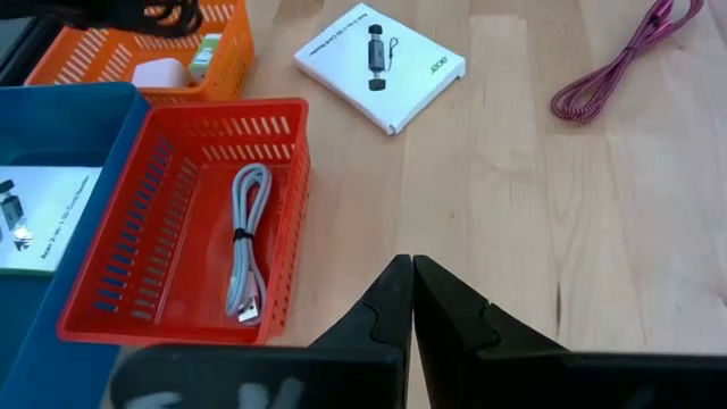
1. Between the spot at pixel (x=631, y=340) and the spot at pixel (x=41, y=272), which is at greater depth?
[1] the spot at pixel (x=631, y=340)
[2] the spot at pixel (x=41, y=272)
[2]
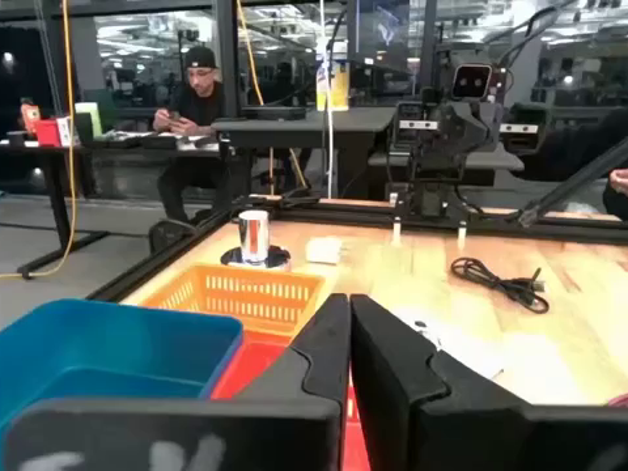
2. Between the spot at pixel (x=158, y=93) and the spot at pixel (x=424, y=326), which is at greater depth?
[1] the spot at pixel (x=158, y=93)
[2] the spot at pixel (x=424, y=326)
[1]
